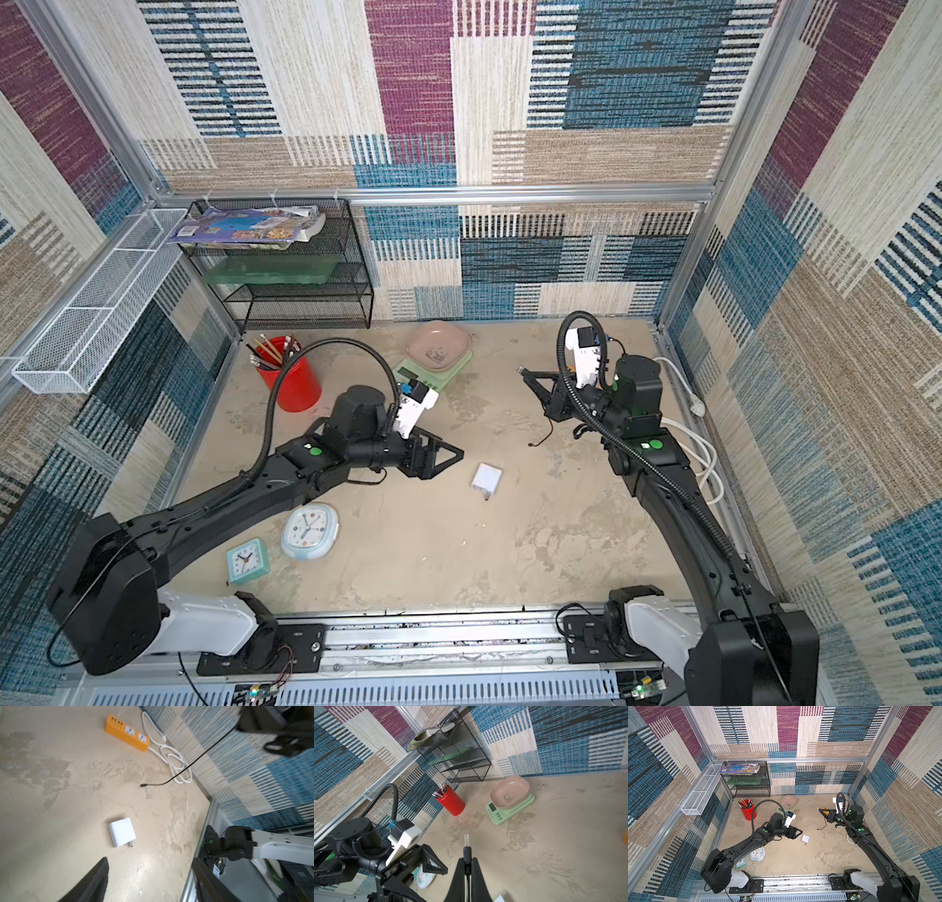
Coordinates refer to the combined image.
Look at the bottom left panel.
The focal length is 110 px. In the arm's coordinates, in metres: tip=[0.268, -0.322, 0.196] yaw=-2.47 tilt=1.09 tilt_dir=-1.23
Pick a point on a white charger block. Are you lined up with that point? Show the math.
White charger block: at (122, 832)
Going straight down, the gripper lands at: (105, 867)
Offset right in the picture: about 0.019 m
Offset up in the picture: about 0.066 m
Picture right, in the arm's axes = (cos(yaw), sin(yaw)) = (cos(-2.47), sin(-2.47)) = (-0.783, -0.622)
Picture up, in the arm's axes = (-sin(yaw), cos(yaw)) = (0.622, -0.783)
Move = offset right * picture right + offset up * picture up = 0.019 * (-0.783, -0.622) + 0.066 * (0.622, -0.783) = (0.026, -0.063) m
Goal = tip + move = (0.268, -0.322) + (0.026, -0.063) = (0.294, -0.385) m
Distance to move = sqrt(0.026^2 + (-0.063)^2) = 0.068 m
Lined up (within 0.02 m)? 0.068 >= 0.02, so no
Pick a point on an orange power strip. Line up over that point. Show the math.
Orange power strip: at (127, 734)
Going straight down, the gripper lands at: (105, 867)
Offset right in the picture: about -0.010 m (measured parallel to the ground, though from here the point appears right of the landing spot)
Offset up in the picture: about 0.381 m
Picture right, in the arm's axes = (cos(yaw), sin(yaw)) = (cos(-2.47), sin(-2.47)) = (-0.783, -0.622)
Picture up, in the arm's axes = (-sin(yaw), cos(yaw)) = (0.622, -0.783)
Move = offset right * picture right + offset up * picture up = -0.010 * (-0.783, -0.622) + 0.381 * (0.622, -0.783) = (0.245, -0.292) m
Goal = tip + move = (0.268, -0.322) + (0.245, -0.292) = (0.513, -0.614) m
Distance to move = sqrt(0.245^2 + (-0.292)^2) = 0.381 m
Lined up to begin with (within 0.02 m)? 0.381 >= 0.02, so no
